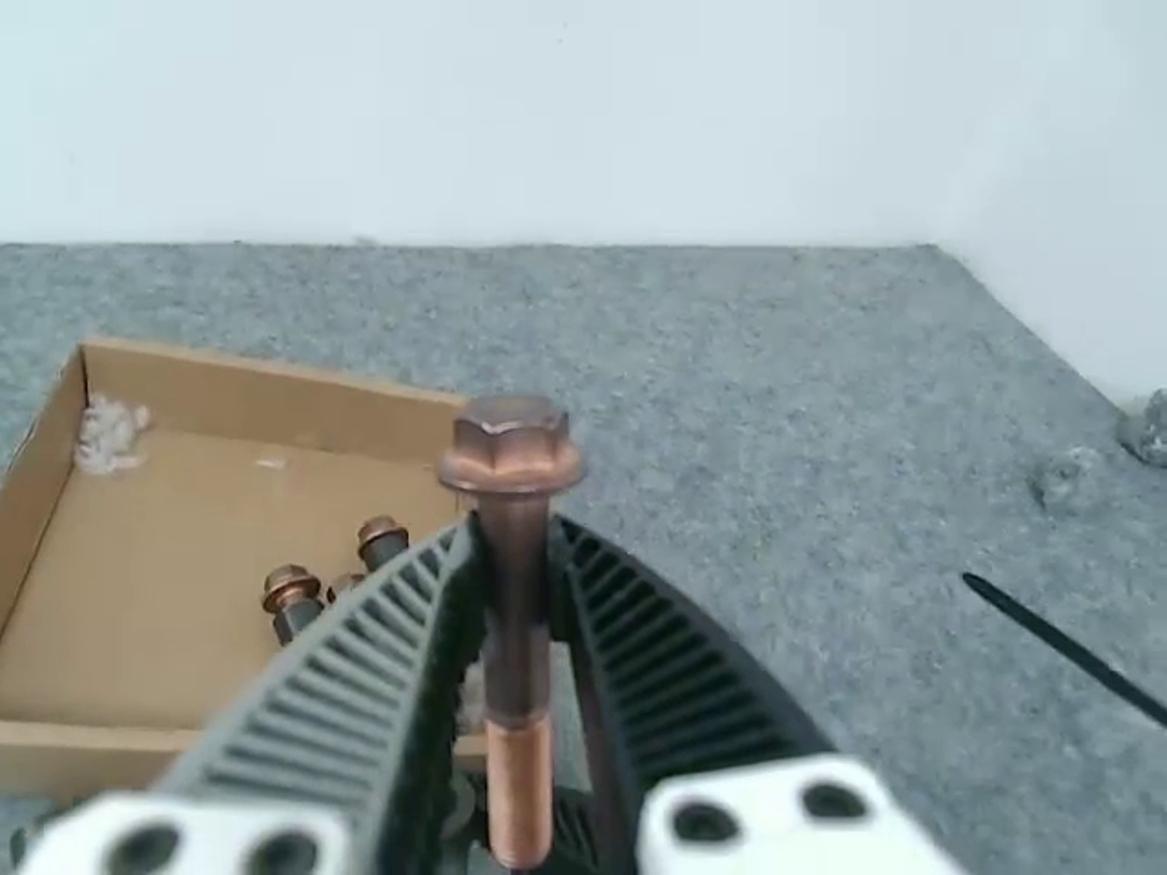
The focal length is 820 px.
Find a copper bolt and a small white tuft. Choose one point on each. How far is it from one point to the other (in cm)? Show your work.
Copper bolt: at (513, 604), depth ≈ 11.7 cm
Small white tuft: at (108, 432), depth ≈ 31.3 cm
Difference across the image ≈ 17.1 cm
Depth difference = 31.3 - 11.7 = 19.6 cm
Total distance = sqrt(difference across the image^2 + depth difference^2) = sqrt(17.1^2 + 19.6^2) = 26.0 cm
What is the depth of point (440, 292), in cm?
46.8
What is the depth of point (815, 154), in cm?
58.6
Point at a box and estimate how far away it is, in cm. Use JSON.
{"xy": [185, 529], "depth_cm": 30.9}
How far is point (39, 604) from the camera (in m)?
0.273
